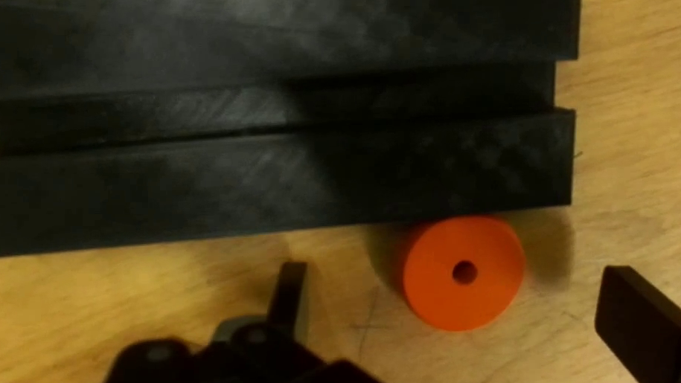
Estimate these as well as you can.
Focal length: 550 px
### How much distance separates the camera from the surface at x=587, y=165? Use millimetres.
Approximately 157 millimetres

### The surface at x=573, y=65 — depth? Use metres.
Approximately 0.150 metres

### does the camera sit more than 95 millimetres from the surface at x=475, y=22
Yep

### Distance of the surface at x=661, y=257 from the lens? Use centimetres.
Approximately 16.6 centimetres

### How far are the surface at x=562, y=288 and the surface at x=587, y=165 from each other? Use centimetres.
Approximately 3.9 centimetres

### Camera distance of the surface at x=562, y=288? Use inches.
Approximately 6.6 inches

